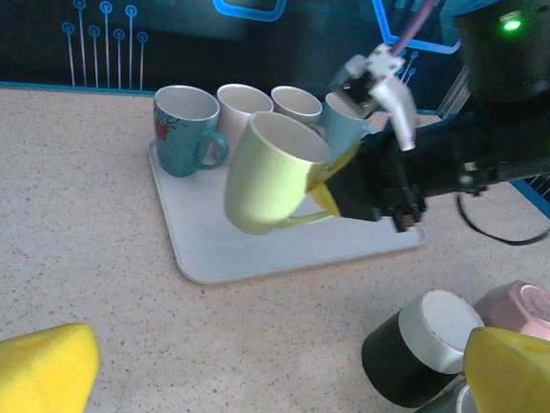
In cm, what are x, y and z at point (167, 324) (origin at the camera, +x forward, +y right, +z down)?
(36.7, -10.7, 11.7)

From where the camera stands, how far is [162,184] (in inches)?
19.70

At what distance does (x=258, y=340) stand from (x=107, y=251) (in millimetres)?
191

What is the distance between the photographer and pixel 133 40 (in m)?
0.62

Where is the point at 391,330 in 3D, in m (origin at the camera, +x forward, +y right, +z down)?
(0.363, 0.115, 0.122)

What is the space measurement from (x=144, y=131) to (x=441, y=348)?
496mm

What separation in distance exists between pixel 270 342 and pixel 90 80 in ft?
1.78

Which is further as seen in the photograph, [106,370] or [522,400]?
[106,370]

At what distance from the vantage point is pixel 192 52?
2.198 ft

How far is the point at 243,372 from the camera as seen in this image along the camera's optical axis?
1.157 ft

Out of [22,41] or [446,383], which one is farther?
[22,41]

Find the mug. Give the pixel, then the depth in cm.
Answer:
[265, 172], 32.0 cm

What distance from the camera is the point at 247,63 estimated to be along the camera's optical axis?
723 millimetres

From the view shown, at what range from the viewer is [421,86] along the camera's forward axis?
0.92 metres

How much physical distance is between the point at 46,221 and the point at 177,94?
0.22m

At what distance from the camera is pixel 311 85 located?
811 millimetres

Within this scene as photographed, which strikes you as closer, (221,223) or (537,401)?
(537,401)

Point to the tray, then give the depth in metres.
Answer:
(256, 258), 0.453 metres

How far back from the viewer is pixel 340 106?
61.9 centimetres
